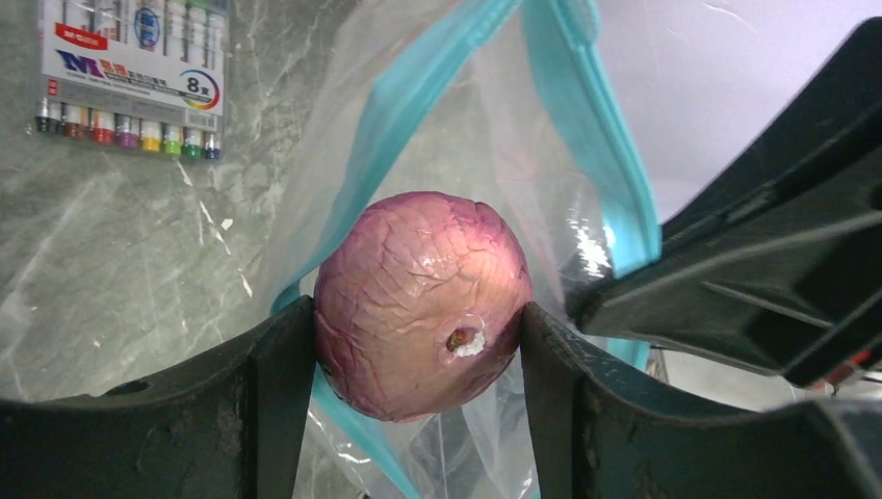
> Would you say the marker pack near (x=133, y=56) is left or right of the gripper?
left
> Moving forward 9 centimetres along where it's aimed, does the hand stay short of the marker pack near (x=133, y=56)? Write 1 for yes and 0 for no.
1
